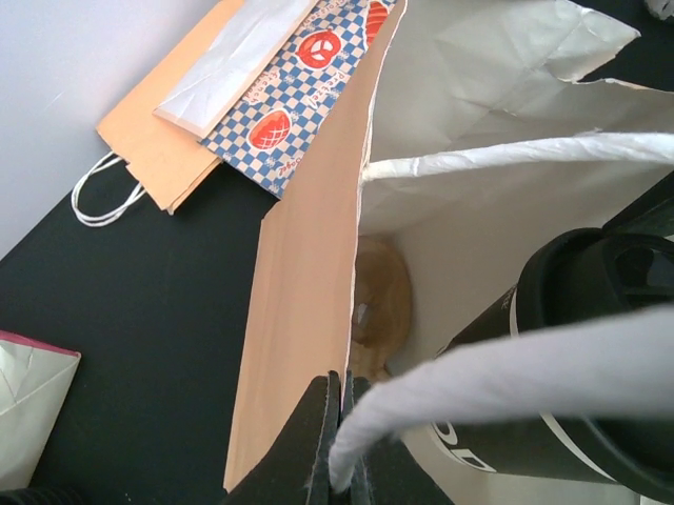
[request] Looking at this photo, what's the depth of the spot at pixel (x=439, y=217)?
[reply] The camera is 28.2cm from the spot at pixel (x=439, y=217).
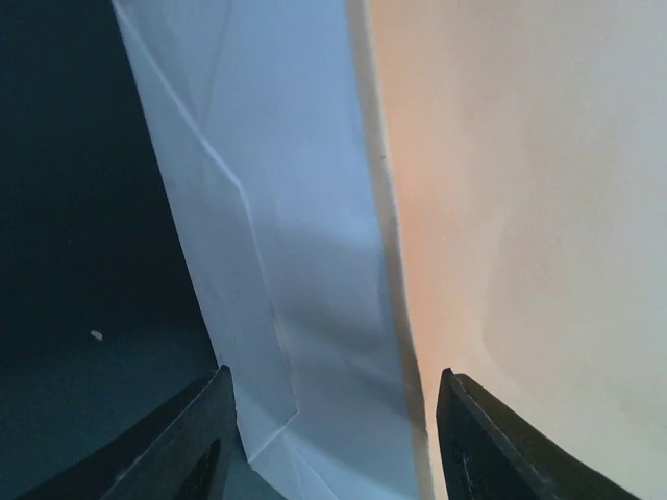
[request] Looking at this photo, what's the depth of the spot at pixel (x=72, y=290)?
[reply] The camera is 18.5cm from the spot at pixel (x=72, y=290).
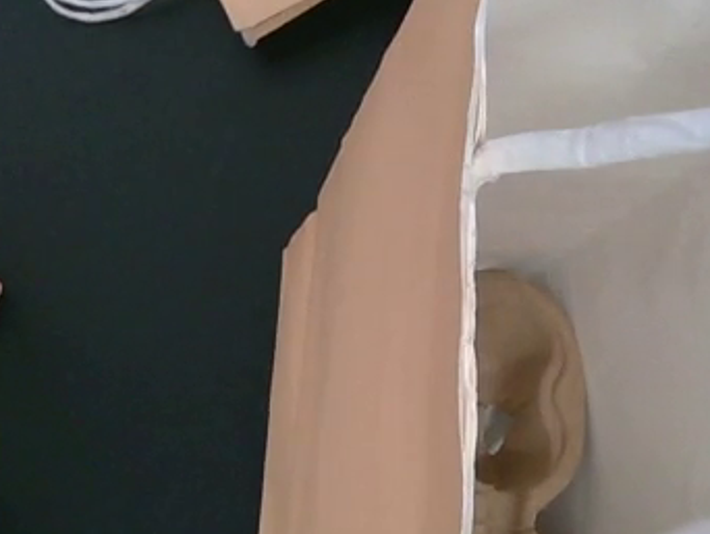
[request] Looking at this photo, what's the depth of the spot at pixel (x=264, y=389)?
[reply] The camera is 39.3cm from the spot at pixel (x=264, y=389).
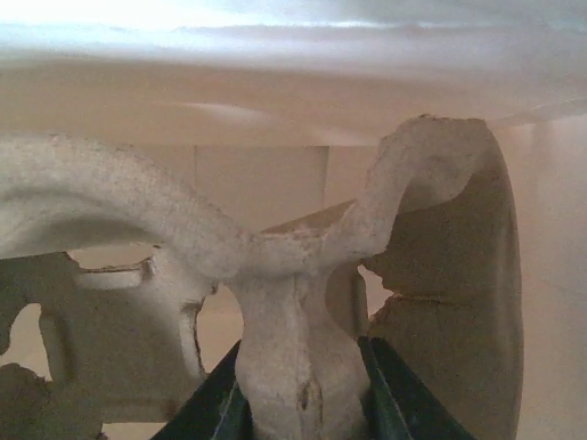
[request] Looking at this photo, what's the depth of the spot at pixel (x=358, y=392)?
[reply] The camera is 7.3cm from the spot at pixel (x=358, y=392).
